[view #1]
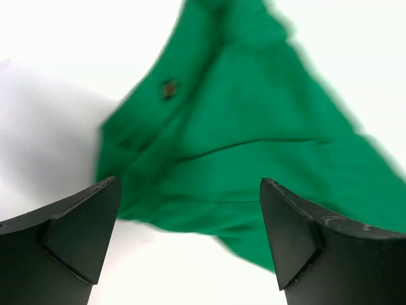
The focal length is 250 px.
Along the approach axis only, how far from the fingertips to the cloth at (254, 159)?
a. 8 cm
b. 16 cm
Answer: a.
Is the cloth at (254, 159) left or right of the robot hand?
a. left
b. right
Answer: b.
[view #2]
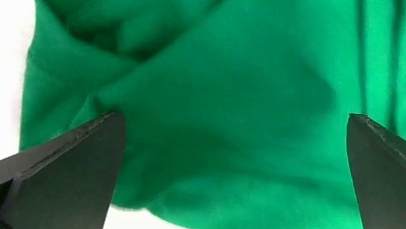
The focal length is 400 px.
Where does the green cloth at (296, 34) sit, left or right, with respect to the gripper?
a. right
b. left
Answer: a.
